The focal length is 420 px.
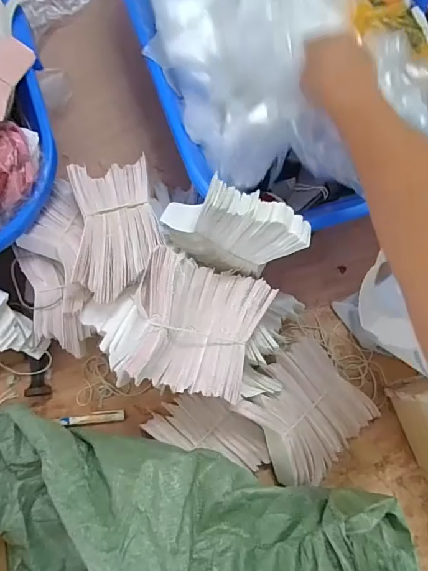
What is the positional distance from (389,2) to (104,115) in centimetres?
46.7

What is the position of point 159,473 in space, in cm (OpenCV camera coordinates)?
(-6.2, 21.3, 47.5)

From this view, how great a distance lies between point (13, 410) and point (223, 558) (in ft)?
0.978

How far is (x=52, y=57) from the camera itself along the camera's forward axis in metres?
0.702

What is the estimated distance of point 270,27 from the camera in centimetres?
45.9

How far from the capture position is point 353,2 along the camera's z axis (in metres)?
0.522

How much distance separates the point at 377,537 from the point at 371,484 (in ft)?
0.206

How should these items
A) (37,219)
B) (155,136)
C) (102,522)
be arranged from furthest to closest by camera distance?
(155,136)
(37,219)
(102,522)

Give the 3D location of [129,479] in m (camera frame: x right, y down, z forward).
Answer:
(-0.093, 0.213, 0.460)

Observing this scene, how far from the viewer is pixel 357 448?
23.10 inches

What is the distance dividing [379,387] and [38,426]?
0.456 m

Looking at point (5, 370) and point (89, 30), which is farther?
point (89, 30)

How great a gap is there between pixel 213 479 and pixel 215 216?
312mm

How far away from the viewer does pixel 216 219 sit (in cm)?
41.6

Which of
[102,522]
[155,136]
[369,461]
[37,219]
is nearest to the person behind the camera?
[102,522]

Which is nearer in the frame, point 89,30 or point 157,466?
point 157,466

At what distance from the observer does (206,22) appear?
1.717 feet

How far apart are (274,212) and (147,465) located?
0.314 metres

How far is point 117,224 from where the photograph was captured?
0.453m

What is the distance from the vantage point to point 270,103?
0.488 m

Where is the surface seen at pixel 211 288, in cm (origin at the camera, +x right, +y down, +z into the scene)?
(-0.2, 0.3, 46.5)

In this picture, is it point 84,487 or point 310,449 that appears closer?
point 84,487

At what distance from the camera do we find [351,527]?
470 mm
